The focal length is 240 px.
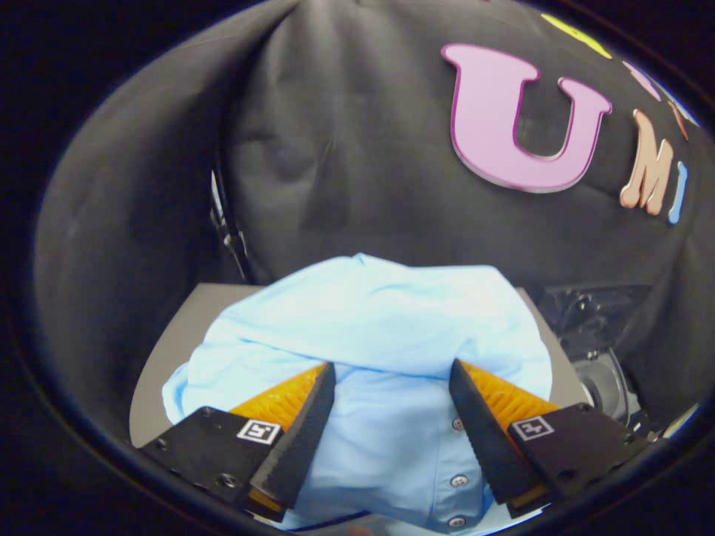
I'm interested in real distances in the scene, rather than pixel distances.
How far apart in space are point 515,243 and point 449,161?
0.23m

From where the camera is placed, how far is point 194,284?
0.35 m

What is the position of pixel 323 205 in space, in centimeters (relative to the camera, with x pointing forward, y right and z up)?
(39.3, -5.9, 11.9)

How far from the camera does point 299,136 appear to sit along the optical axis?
1.002 ft

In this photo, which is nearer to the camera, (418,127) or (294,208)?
(418,127)

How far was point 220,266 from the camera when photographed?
429 mm

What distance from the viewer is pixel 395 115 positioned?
28.5 centimetres

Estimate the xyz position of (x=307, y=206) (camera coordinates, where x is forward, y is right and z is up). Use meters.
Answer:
(0.395, -0.086, 0.118)

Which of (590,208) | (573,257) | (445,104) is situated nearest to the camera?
(445,104)

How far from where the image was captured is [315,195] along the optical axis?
0.38m

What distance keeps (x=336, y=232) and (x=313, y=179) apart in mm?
118

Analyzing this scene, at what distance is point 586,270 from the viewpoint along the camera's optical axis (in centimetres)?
40.9

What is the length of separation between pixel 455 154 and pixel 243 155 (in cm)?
32.7

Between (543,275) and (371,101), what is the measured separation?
0.53 m

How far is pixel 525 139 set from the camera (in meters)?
0.27

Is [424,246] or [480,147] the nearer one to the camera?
[480,147]

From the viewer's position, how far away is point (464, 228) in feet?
1.29

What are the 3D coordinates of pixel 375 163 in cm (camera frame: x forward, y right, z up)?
(34.1, 2.2, 18.3)

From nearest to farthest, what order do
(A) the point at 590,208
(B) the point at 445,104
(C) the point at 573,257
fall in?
(B) the point at 445,104 < (A) the point at 590,208 < (C) the point at 573,257

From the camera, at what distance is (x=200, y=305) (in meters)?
0.30

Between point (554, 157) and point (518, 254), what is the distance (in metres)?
0.24

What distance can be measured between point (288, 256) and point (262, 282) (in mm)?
107

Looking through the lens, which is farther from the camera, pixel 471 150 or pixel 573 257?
pixel 573 257
